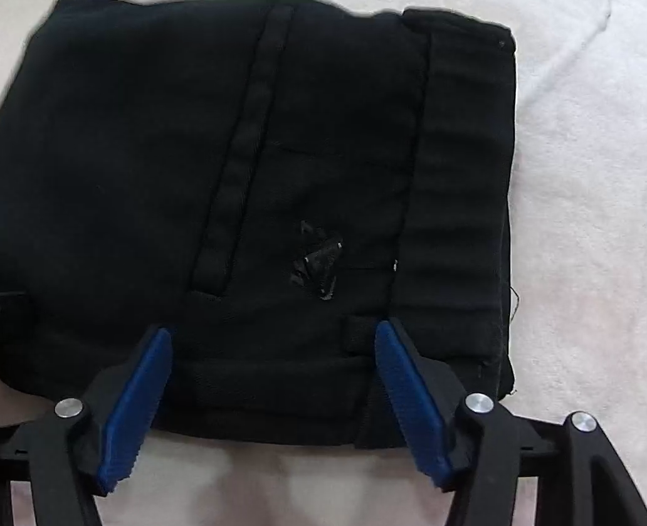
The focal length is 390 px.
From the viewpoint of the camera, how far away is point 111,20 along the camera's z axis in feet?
0.494

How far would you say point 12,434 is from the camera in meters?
0.060

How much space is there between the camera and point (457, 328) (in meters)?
0.130

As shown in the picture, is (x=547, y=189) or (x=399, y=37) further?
(x=547, y=189)

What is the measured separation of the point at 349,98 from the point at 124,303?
119 millimetres

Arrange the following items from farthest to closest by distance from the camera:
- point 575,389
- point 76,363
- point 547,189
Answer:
1. point 547,189
2. point 575,389
3. point 76,363

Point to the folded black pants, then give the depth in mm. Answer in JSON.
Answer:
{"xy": [238, 211], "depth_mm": 137}

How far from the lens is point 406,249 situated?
0.137m

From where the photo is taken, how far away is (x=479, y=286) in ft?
0.441

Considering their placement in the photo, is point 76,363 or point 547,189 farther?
point 547,189

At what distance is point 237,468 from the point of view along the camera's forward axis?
0.142 meters

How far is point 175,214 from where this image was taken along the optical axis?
5.38 inches

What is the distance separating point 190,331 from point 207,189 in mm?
54

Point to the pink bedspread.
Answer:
(620,199)

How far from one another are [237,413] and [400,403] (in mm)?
62

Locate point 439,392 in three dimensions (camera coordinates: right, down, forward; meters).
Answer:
(0.027, 0.030, 0.084)

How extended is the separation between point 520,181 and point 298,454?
0.172 meters

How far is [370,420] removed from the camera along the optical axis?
125 millimetres

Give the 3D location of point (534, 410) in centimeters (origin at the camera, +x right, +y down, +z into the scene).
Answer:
(9.8, 6.9, 14.9)
